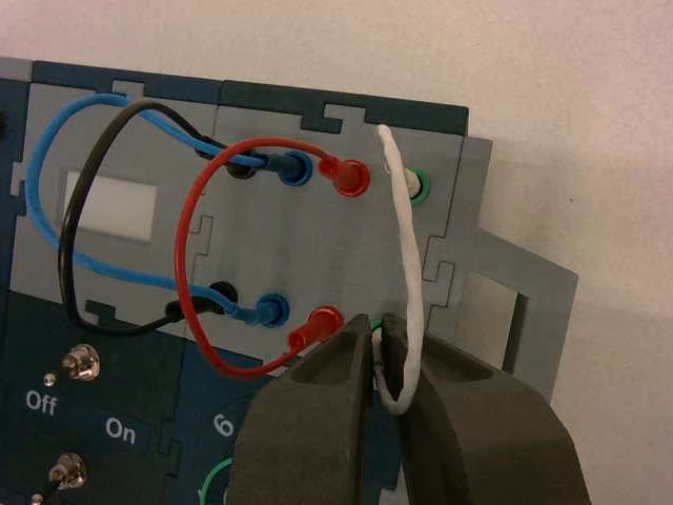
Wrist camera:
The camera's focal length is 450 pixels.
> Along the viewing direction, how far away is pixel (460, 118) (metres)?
0.158m
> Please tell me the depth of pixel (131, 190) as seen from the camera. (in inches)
7.8in
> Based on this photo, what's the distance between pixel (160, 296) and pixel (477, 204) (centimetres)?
13.8cm
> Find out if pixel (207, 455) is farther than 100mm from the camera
Yes
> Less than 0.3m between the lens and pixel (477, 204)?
Yes
